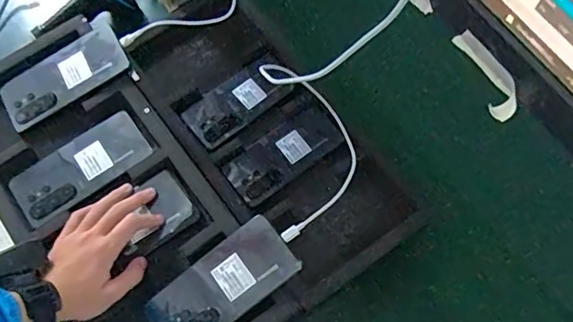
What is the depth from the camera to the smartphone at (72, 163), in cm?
64.0
